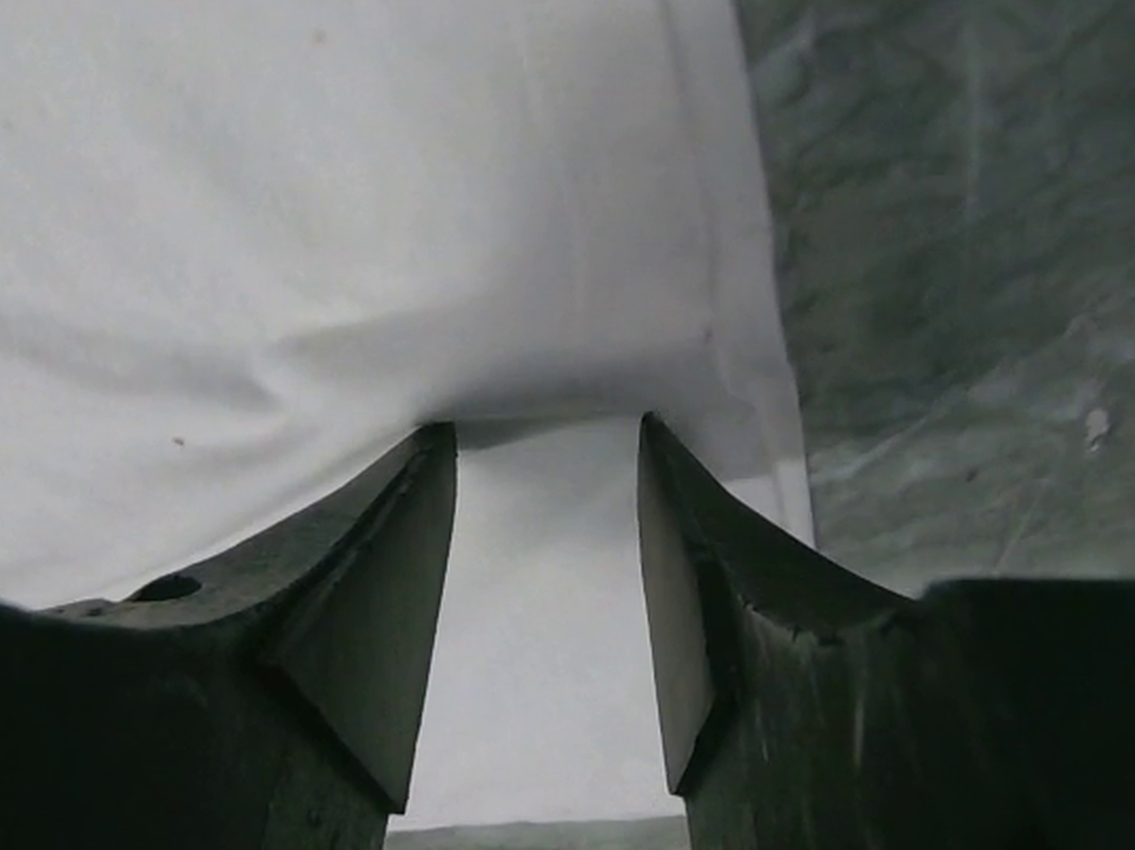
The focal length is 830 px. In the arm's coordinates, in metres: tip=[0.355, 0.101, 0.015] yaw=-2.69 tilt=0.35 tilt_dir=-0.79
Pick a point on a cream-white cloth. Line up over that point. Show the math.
Cream-white cloth: pixel (300, 148)
Spot straight below the gripper: (547, 429)
Offset right in the image ~ -0.037 m
Offset up in the image ~ 0.052 m
Image right, in the arm's axes = (cos(yaw), sin(yaw)) = (cos(-2.69), sin(-2.69)) = (-0.900, -0.436)
Image up, in the arm's axes = (-sin(yaw), cos(yaw)) = (0.436, -0.900)
Move = offset right * image right + offset up * image up = -0.037 * (-0.900, -0.436) + 0.052 * (0.436, -0.900) = (0.056, -0.031) m
New position = tip + move = (0.355, 0.101) + (0.056, -0.031) = (0.411, 0.070) m
Distance to move = sqrt(0.056**2 + (-0.031)**2) = 0.064 m
Lined up to begin with (within 0.02 m)? 0.064 >= 0.02, so no
